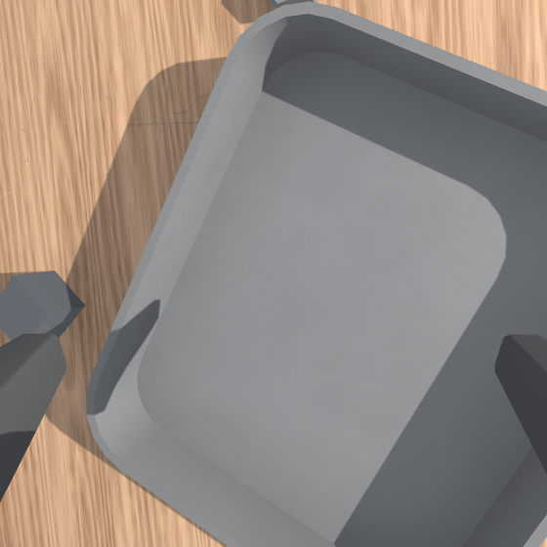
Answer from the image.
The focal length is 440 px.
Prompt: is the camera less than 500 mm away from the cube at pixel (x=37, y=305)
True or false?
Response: true

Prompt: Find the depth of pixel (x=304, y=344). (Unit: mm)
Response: Somewhere near 218 mm.

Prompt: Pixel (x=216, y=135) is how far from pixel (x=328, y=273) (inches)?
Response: ~3.2 in

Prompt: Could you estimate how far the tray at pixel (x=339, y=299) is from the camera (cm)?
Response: Looks like 21.2 cm.

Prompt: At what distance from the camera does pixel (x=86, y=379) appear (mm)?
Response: Roughly 259 mm.

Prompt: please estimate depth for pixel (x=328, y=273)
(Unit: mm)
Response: The camera is 212 mm from pixel (x=328, y=273).

